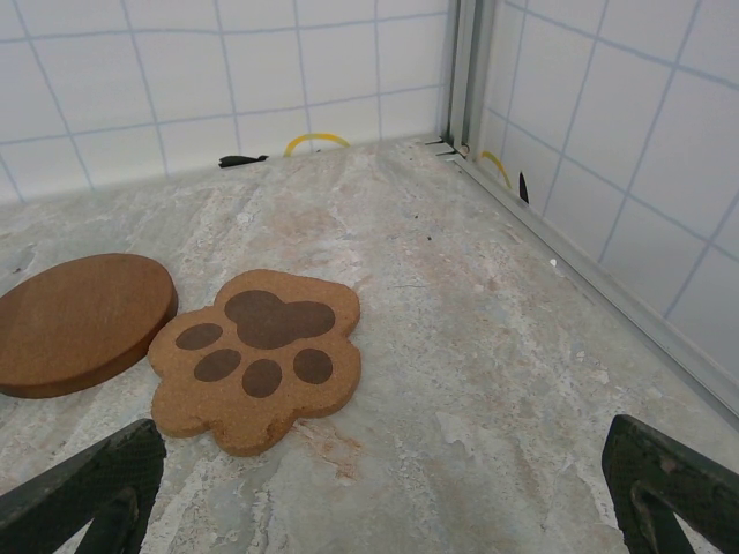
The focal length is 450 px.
Decreasing the gripper's distance from the round wooden coaster at x=81, y=321 requires a lateral move to the left.
direction to move the paw-shaped cork coaster at x=260, y=356 to reach the round wooden coaster at x=81, y=321, left or right: left
